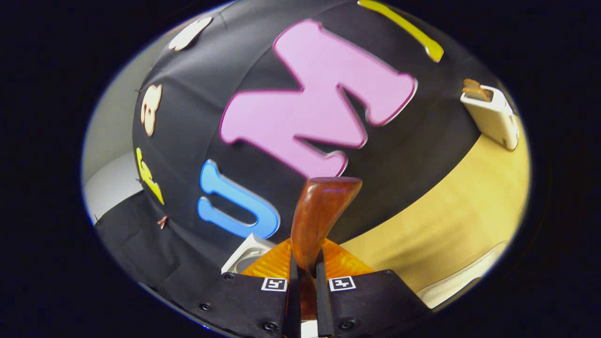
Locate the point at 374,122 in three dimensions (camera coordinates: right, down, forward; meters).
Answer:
(0.140, -0.111, 0.251)

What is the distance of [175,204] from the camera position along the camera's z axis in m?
0.452

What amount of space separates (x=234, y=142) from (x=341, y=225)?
42.9cm

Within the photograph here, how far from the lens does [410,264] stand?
0.273 m

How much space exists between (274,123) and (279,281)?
271 mm

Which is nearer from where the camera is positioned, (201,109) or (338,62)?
(338,62)

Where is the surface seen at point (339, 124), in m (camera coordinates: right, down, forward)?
(0.069, -0.101, 0.259)

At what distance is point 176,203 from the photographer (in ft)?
1.462

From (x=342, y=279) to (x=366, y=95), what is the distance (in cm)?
29.3

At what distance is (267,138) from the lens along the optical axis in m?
0.284

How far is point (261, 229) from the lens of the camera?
442 mm

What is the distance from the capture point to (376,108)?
0.234m

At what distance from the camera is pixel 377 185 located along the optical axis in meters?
0.352

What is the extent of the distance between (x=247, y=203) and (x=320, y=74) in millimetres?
390

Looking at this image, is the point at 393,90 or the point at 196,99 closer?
the point at 393,90

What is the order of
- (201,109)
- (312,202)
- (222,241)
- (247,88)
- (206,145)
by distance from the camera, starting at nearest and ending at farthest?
(312,202) → (247,88) → (201,109) → (206,145) → (222,241)

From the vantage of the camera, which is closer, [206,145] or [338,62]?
[338,62]

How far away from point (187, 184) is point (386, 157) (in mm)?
574

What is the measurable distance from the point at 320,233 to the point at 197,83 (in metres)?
0.401

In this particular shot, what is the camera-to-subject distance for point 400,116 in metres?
0.243

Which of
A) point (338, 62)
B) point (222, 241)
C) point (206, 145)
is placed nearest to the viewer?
point (338, 62)

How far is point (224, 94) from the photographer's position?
0.238m

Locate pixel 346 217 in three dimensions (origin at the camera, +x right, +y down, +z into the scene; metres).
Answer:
(0.137, 0.156, 0.437)
